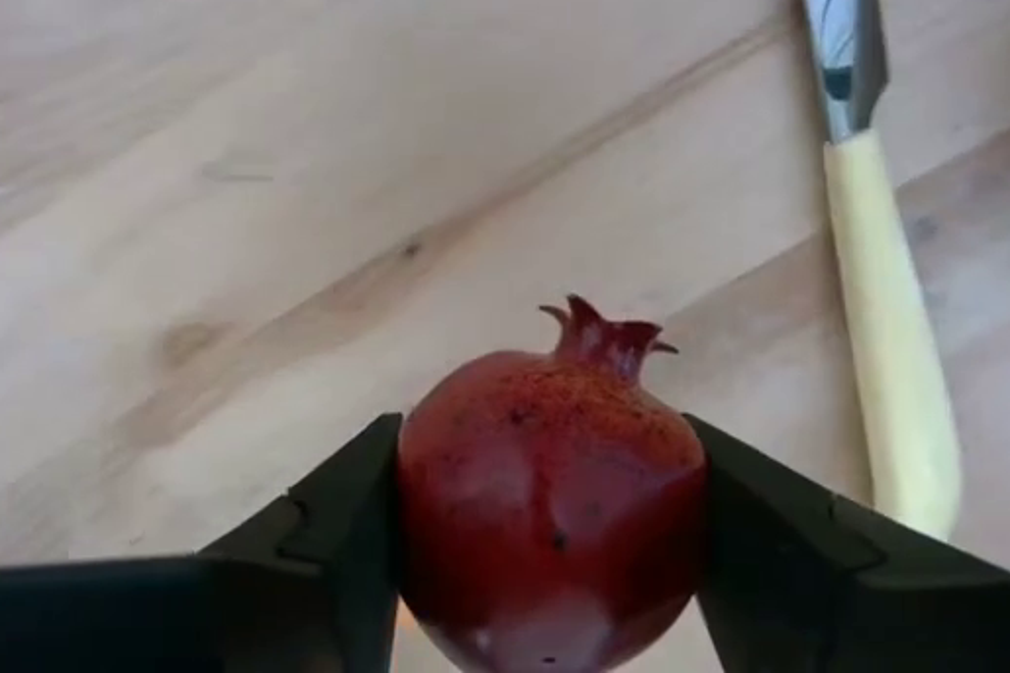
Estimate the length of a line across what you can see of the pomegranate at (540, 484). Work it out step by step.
Real span ≈ 4.0 cm
Endpoints: (399, 484), (703, 484)
Span in the image = 703 - 399 = 304 px
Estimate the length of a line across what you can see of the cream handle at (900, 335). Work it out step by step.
Real span ≈ 1.7 cm
Endpoints: (852, 343), (930, 331)
Span in the image = √((930 - 852)² + (343 - 331)²) = 79 px
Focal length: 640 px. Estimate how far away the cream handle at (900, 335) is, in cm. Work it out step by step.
Depth = focal length × real span / span in the image = 640 × 1.7 / 79 = 13.8 cm
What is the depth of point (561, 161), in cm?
13.4
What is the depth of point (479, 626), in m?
0.078
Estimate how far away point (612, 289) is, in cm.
14.5
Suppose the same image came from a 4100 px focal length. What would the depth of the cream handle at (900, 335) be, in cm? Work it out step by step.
Depth = focal length × real span / span in the image = 4100 × 1.7 / 79 = 88.2 cm
